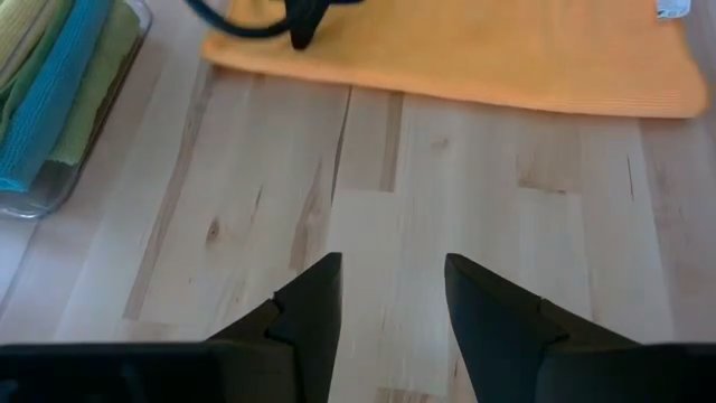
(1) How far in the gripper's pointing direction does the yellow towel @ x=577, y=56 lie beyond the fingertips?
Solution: 219mm
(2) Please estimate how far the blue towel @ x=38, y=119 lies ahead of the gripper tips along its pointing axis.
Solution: 161mm
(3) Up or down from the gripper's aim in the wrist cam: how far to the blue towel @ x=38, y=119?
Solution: up: 26mm
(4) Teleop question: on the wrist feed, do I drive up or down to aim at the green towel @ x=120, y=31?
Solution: up
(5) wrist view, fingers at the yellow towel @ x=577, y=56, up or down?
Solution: up
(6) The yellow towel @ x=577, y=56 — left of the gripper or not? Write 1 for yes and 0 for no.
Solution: 0
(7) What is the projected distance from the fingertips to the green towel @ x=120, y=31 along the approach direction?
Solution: 250mm
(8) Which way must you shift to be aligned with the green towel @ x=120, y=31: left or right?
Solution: left
